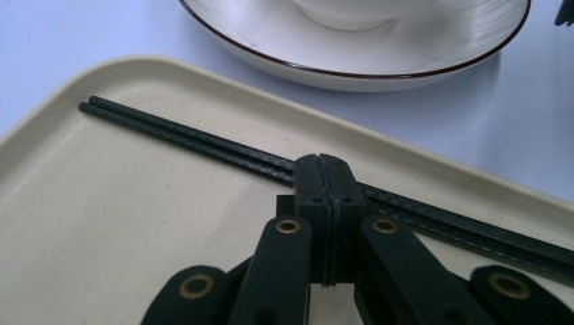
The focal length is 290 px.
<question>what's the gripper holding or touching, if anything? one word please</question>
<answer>chopsticks</answer>
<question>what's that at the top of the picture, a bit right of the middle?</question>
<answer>it's a white dish with a dark rim.</answer>
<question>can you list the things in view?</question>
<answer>tray, black chopsticks, white dish with a dark rim, black gripper</answer>
<question>Between the spot at pixel (56, 95) and the spot at pixel (452, 225), which is further from where the shot was taken?</question>
<answer>the spot at pixel (56, 95)</answer>
<question>How far away does the spot at pixel (530, 30) sit from the point where this was shot? Round it.</question>
<answer>7 in</answer>
<question>So how far is the spot at pixel (130, 91) from the spot at pixel (348, 111)? Round it.</question>
<answer>4 in</answer>
